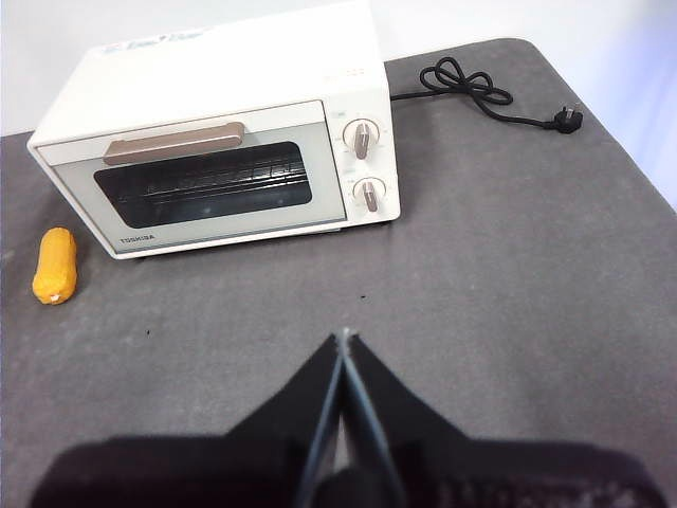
far object the spot at pixel (461, 129) vs the table at (508, 275) = the spot at pixel (461, 129)
the spot at pixel (643, 372) z-depth = 17.1 in
point-to-point distance the table at (508, 275)–the oven at (213, 64) = 15.6 in
estimated depth of the spot at pixel (650, 407) = 16.2 in
lens-to-spot at pixel (499, 424) distance = 16.6 in
depth at the oven at (213, 64) = 20.5 in
distance from camera to the spot at pixel (289, 291) = 21.9 in
